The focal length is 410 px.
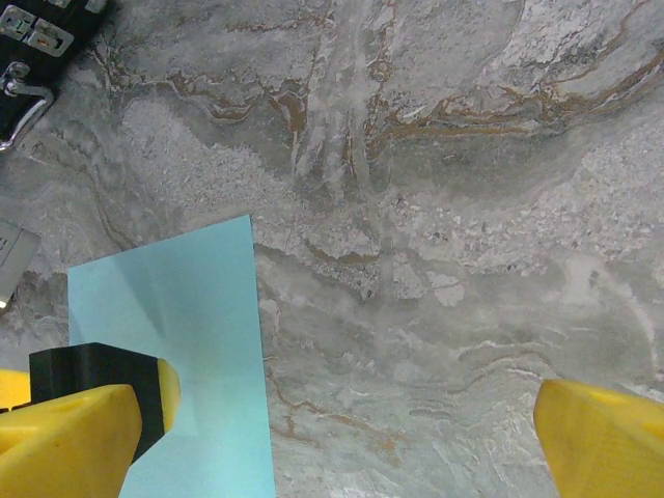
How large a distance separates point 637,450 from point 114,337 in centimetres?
29.6

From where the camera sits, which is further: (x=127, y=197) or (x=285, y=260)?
(x=127, y=197)

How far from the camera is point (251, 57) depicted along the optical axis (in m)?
0.228

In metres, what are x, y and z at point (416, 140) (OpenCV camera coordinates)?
(0.035, -0.046, 0.173)

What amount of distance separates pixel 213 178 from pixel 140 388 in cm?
11.9

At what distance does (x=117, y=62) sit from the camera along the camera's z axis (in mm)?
302

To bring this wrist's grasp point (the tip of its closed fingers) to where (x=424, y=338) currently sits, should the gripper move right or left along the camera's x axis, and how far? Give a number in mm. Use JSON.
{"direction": "right", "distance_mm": 36}

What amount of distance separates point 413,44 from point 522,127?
2.46 inches

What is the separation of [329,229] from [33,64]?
0.296m

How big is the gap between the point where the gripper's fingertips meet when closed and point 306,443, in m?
0.114

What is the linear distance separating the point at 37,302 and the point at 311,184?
0.955ft

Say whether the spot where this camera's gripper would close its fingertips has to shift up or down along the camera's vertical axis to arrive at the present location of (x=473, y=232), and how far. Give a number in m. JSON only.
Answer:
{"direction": "up", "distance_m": 0.042}

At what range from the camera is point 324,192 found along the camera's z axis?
0.642 feet

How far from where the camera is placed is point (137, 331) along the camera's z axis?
0.266m

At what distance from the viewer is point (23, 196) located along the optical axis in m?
0.371

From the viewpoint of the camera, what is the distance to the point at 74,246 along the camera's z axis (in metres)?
0.317

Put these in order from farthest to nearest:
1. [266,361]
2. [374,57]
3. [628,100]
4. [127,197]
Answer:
[127,197], [266,361], [374,57], [628,100]

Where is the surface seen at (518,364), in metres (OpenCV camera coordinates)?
(0.067, 0.042, 0.146)

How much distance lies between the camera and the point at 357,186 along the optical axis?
0.186 m

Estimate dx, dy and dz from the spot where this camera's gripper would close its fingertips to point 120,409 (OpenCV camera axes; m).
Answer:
(-0.047, -0.001, -0.006)

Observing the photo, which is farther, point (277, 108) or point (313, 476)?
point (277, 108)

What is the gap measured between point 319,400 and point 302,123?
0.136 metres

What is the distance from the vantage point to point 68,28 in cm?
29.9

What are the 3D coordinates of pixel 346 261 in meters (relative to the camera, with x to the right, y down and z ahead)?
(0.006, 0.006, 0.187)

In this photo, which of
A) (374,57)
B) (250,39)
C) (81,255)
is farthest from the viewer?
(81,255)

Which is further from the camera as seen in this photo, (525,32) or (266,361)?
(266,361)

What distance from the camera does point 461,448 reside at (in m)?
0.154
